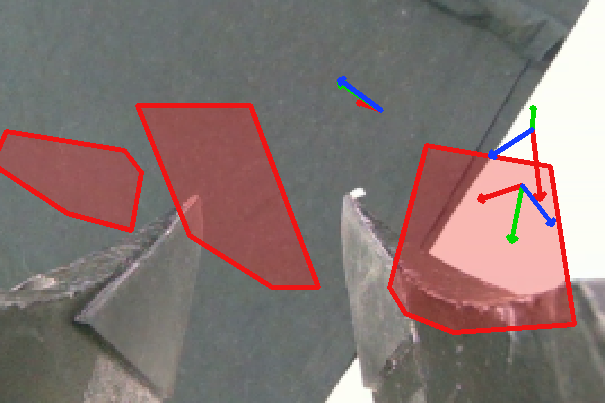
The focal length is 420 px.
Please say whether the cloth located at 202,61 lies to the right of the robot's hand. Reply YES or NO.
NO
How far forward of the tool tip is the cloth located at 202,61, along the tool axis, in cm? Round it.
16 cm
